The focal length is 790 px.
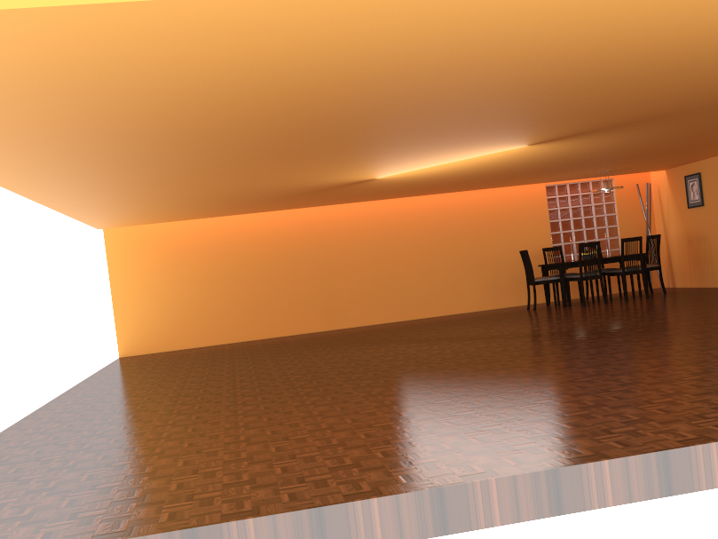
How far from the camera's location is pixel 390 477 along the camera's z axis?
114 inches

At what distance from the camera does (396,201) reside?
11.3 metres

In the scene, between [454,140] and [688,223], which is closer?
[454,140]

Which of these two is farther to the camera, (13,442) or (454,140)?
(454,140)

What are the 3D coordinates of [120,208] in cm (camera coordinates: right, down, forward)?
(-247, -63, 815)

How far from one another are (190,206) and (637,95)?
5.13 meters

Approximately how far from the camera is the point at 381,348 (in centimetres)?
769

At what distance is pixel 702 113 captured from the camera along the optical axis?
6408 mm

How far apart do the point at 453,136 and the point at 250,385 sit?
247cm

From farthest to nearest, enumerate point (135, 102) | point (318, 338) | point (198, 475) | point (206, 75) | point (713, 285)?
1. point (713, 285)
2. point (318, 338)
3. point (135, 102)
4. point (206, 75)
5. point (198, 475)

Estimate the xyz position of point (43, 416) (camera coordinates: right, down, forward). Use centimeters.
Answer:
(-229, 106, 567)

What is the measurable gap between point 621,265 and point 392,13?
7.87m

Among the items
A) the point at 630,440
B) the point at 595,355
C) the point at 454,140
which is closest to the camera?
the point at 630,440

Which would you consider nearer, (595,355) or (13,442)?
(13,442)

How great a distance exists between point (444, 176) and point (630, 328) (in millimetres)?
2860

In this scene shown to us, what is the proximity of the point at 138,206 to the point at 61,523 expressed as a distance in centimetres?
577

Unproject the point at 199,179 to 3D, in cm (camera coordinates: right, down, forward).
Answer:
(-137, -77, 677)

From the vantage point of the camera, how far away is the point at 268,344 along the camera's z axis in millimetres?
9788

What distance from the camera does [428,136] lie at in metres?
5.92

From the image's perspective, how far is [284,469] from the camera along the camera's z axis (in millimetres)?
3199

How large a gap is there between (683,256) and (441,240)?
3.45 m

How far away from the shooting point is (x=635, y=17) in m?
3.43

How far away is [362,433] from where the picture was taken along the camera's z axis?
3.73m
